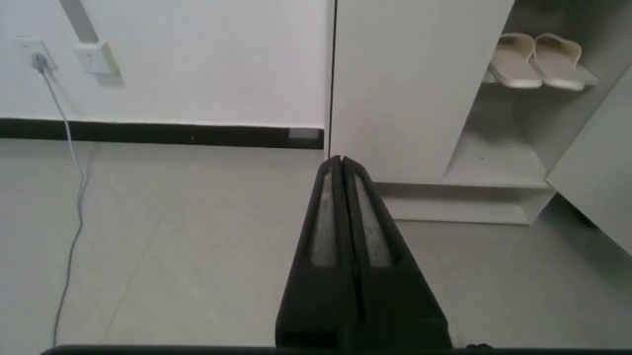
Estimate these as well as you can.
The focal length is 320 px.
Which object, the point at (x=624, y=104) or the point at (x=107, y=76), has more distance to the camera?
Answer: The more distant is the point at (x=107, y=76).
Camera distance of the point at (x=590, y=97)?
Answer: Around 53.9 cm.
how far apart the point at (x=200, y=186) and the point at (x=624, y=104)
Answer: It's about 80.3 cm.
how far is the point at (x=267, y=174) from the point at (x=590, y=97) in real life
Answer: Roughly 65.4 cm.
